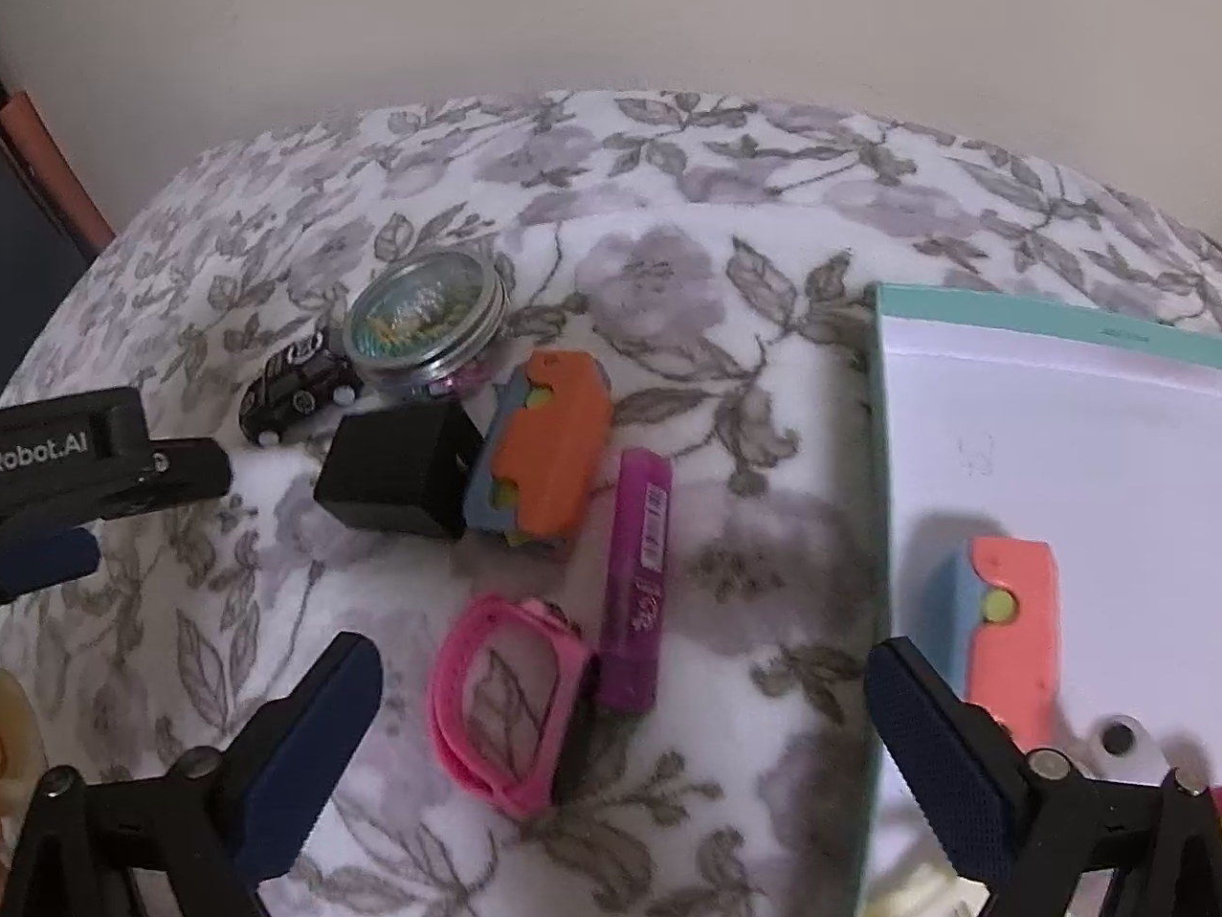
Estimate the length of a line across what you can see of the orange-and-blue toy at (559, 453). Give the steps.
Real size ≈ 4.0 cm
Endpoints: (488, 430), (601, 467)
Size in the image = √((601 − 488)² + (467 − 430)²) = 119 px
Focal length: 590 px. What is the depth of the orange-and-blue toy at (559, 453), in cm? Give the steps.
Depth = focal length × real size / size in the image = 590 × 4.0 / 119 = 19.8 cm
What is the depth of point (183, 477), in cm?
12.6
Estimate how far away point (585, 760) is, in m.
0.154
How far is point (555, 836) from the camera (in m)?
0.144
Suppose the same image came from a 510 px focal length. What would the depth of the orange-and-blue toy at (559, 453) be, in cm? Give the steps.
Depth = focal length × real size / size in the image = 510 × 4.0 / 119 = 17.1 cm
